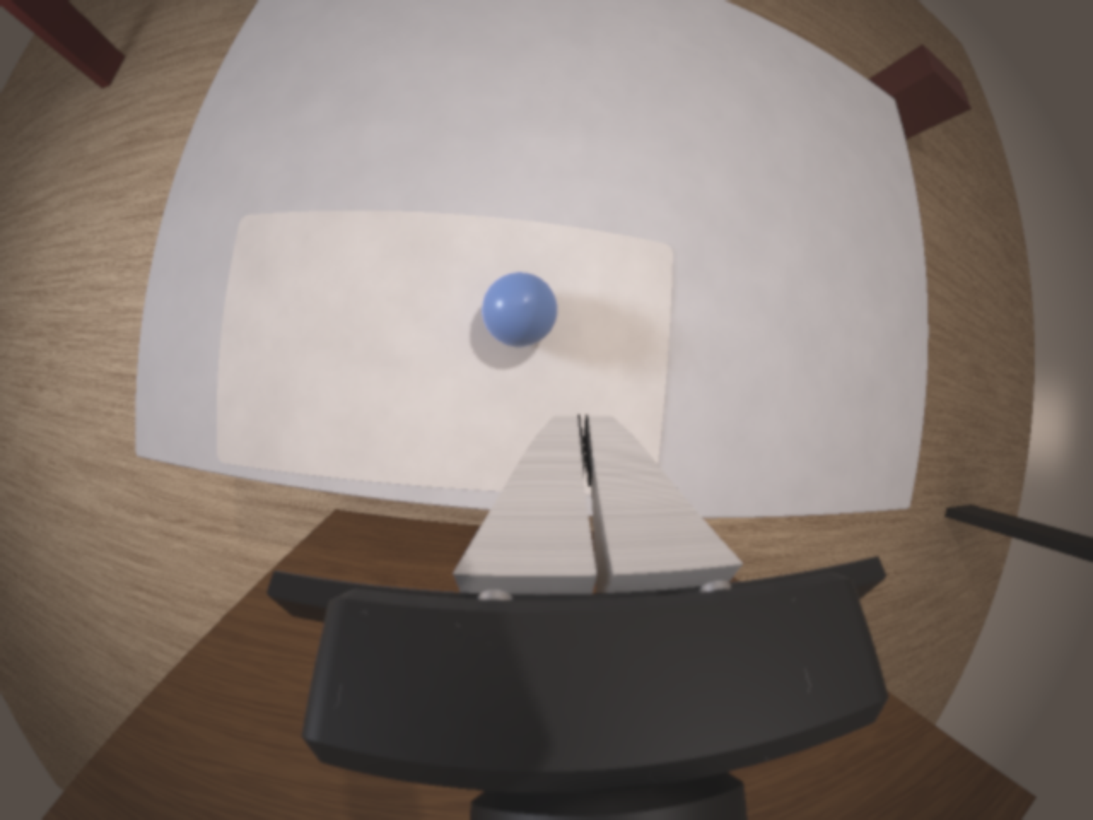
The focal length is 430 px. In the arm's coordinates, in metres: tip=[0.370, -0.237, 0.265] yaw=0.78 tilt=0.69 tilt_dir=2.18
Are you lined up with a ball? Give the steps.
Ball: pixel (520, 310)
Spot straight below the gripper: (508, 393)
Offset right in the image: about 0.005 m
Offset up in the image: about 0.069 m
Image right, in the arm's axes = (cos(yaw), sin(yaw)) = (cos(0.78), sin(0.78)) = (0.711, 0.703)
Image up, in the arm's axes = (-sin(yaw), cos(yaw)) = (-0.703, 0.711)
Move = offset right * image right + offset up * image up = 0.005 * (0.711, 0.703) + 0.069 * (-0.703, 0.711) = (-0.045, 0.053) m
New position = tip + move = (0.370, -0.237) + (-0.045, 0.053) = (0.325, -0.184) m
Distance to move = sqrt((-0.045)^2 + 0.053^2) = 0.070 m
Lined up (within 0.02 m)? 0.070 >= 0.02, so no
